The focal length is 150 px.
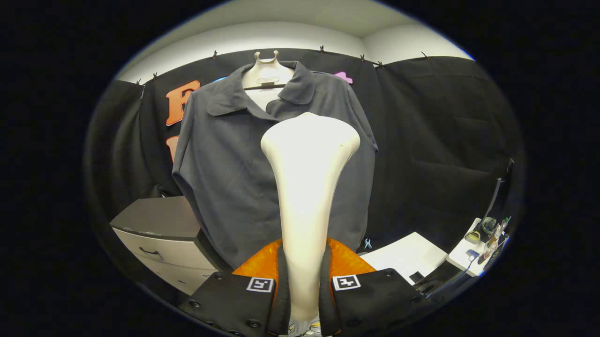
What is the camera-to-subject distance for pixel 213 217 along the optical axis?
27.1 cm

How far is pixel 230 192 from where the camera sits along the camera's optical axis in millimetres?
281

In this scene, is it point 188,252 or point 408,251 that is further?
point 408,251

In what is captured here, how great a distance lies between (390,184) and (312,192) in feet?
4.071

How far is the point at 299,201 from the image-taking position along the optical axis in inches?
4.49

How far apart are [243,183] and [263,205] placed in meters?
0.065

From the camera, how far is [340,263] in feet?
0.278

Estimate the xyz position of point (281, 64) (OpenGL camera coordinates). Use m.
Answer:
(-0.053, 0.303, -0.272)

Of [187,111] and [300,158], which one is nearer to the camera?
[300,158]

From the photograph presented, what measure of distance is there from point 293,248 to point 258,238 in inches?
9.99

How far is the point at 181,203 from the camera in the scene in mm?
418

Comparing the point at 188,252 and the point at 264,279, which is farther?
the point at 188,252

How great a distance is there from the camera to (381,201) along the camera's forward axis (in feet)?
3.983

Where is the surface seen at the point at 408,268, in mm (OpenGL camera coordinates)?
(565, -581, -519)

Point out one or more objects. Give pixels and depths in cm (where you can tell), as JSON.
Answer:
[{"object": "smooth cream steamer", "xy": [306, 187], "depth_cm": 11.6}, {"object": "grey drawer cabinet", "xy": [160, 234]}, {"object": "cream mannequin hanger", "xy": [266, 69]}, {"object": "dark grey collared shirt", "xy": [225, 159], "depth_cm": 26.9}]

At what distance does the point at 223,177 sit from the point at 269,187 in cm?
9.7

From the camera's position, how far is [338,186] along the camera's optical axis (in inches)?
13.06

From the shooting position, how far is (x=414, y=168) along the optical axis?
36.52 inches
